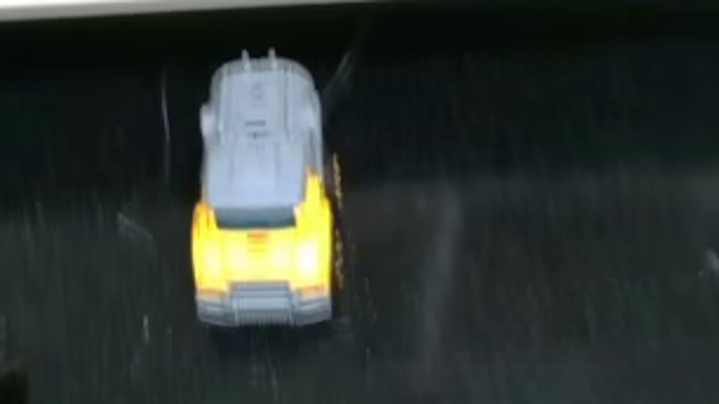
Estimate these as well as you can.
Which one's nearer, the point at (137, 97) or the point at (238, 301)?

Going with the point at (238, 301).

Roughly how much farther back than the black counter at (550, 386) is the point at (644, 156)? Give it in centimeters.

It's 7.9 cm deeper.

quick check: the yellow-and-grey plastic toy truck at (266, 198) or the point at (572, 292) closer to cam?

The yellow-and-grey plastic toy truck at (266, 198) is the nearer one.

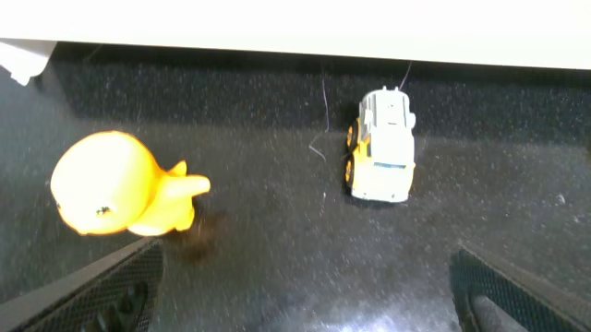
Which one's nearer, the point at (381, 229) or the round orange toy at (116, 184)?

Going with the round orange toy at (116, 184).

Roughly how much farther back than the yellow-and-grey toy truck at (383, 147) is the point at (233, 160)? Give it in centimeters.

It's 7.0 cm deeper.

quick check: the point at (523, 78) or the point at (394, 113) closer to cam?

The point at (394, 113) is the nearer one.

